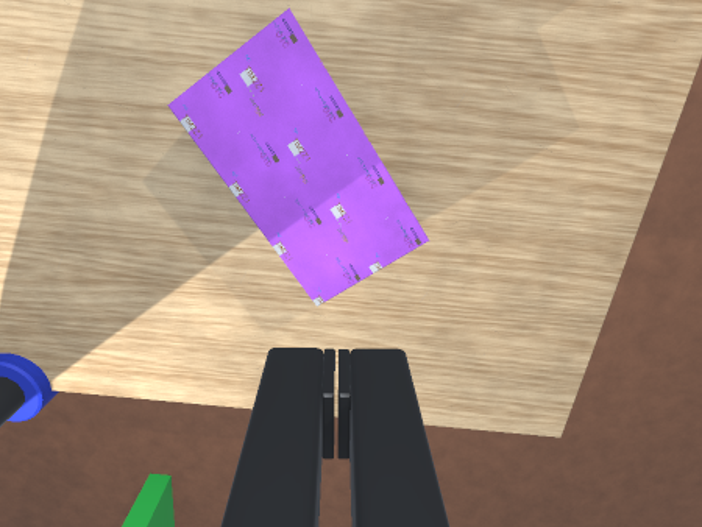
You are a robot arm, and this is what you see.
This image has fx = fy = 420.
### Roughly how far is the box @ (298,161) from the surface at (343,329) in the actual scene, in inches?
8.9 inches.

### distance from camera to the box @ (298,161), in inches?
13.0 inches.

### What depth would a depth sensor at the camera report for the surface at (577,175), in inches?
17.0 inches.

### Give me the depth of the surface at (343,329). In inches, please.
19.2 inches.

